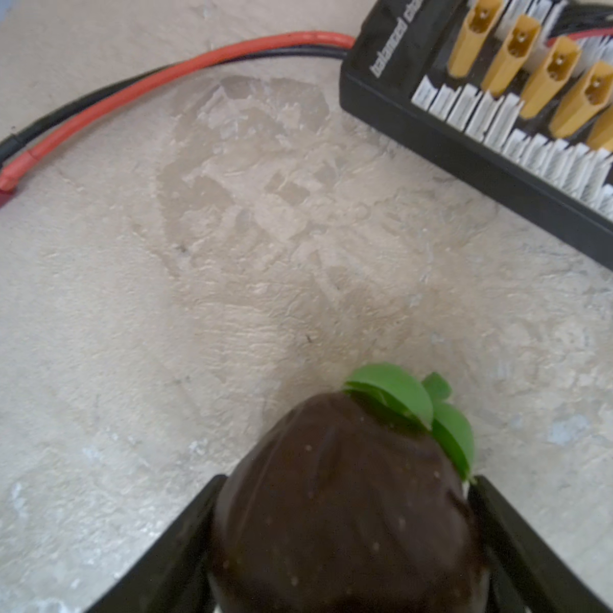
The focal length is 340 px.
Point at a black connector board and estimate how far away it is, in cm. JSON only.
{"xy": [404, 43], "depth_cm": 11.4}
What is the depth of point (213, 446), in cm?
11.2
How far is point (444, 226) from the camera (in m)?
0.126
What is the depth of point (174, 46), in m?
0.128
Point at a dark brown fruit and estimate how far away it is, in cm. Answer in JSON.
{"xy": [343, 526], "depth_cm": 5.9}
